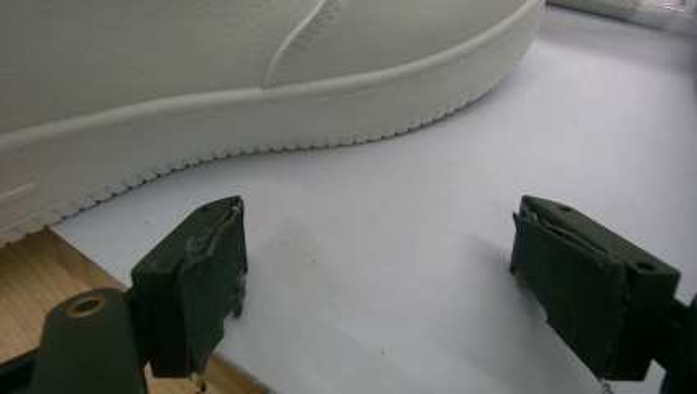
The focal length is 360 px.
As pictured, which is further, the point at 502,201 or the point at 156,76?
the point at 502,201

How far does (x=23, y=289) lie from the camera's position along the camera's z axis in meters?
0.118

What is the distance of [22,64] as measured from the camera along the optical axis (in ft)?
0.274

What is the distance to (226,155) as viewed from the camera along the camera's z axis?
0.125m

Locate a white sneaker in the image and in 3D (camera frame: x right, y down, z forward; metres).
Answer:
[247, 74], at (-0.029, -0.035, 0.104)

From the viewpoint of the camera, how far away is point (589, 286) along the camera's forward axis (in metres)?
0.064

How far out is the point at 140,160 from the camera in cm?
11.4

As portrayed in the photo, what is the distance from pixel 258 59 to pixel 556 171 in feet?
0.351

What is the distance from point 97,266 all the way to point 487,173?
12.4 centimetres

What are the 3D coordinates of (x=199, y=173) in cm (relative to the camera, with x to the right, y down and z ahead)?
(-5.1, -0.8, 12.2)

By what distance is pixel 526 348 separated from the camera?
9.0 cm

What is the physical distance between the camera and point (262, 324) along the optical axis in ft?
0.302

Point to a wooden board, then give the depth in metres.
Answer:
(41, 271), 0.122 metres

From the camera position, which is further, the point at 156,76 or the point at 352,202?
the point at 352,202

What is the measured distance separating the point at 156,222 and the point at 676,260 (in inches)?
6.04

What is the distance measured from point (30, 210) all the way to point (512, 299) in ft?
0.474

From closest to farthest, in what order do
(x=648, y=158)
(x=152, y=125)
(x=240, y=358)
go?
(x=240, y=358) < (x=152, y=125) < (x=648, y=158)

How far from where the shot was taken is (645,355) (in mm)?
60

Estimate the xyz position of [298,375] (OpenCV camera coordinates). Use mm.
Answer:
(-12, 44, 87)
